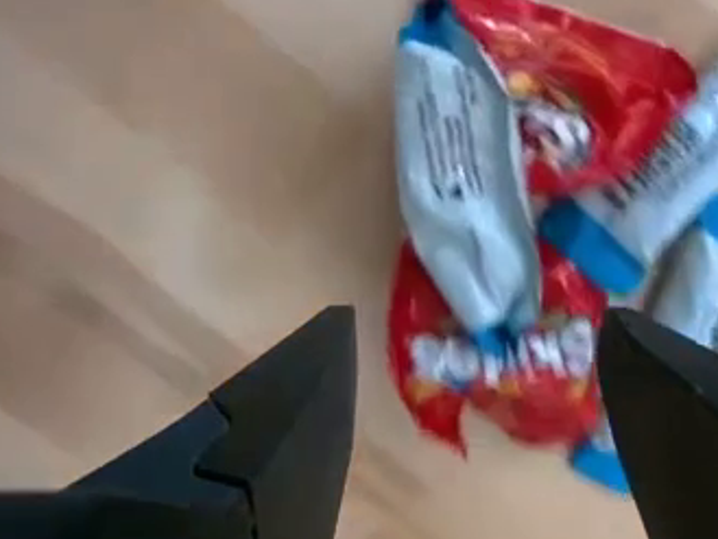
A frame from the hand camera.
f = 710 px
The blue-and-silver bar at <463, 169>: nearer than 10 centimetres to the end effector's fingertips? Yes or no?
Yes

